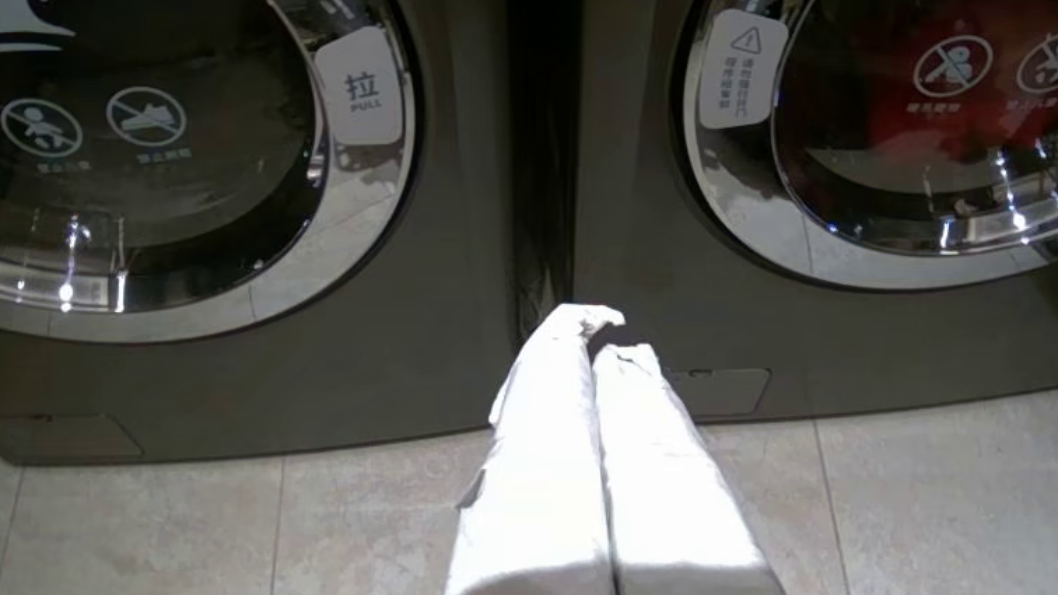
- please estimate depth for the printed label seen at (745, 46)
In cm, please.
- roughly 64 centimeters
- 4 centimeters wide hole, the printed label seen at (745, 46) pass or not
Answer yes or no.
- no
